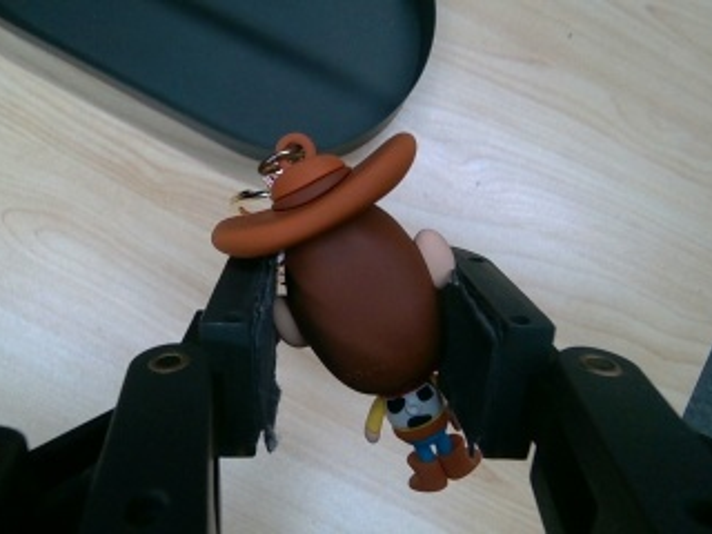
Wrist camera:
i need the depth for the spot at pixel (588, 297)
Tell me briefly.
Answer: About 0.292 meters from the camera.
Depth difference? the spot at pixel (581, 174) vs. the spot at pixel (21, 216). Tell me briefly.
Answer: That's about 0.041 meters.
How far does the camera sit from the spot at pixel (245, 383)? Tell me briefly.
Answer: The depth is 0.076 meters.
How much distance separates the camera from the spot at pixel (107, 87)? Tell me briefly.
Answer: I'd say 0.264 meters.
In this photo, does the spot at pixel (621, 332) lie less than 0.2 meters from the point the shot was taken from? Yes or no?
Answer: No
